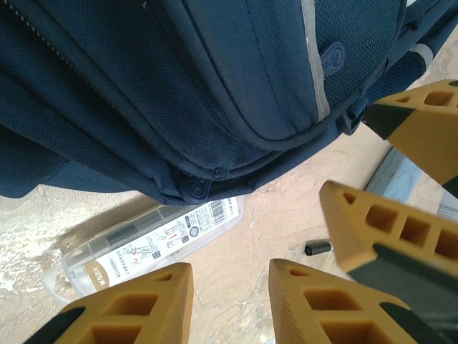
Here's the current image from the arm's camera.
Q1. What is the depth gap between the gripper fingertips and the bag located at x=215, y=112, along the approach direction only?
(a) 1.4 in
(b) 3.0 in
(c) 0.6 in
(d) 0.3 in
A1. (a)

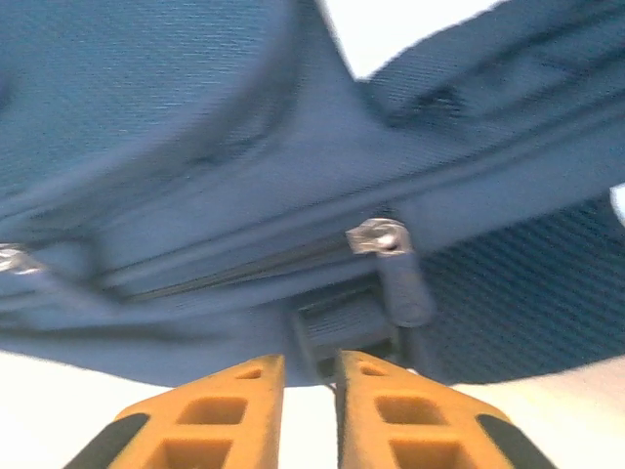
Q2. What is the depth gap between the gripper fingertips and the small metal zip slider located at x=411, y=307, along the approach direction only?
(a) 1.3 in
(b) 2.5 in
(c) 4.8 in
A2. (a)

